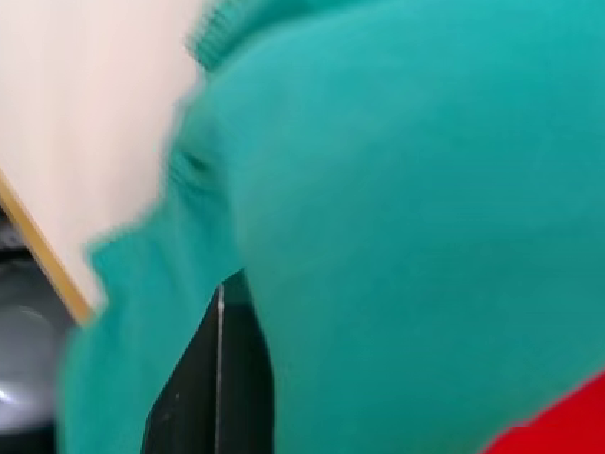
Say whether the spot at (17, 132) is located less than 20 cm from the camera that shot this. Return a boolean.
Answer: False
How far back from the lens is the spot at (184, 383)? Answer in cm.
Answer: The z-distance from the camera to the spot at (184, 383) is 6.8 cm.
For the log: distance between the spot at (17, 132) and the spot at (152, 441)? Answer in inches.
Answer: The spot at (17, 132) and the spot at (152, 441) are 9.7 in apart.
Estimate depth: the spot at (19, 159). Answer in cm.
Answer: The estimated depth of the spot at (19, 159) from the camera is 26.2 cm.
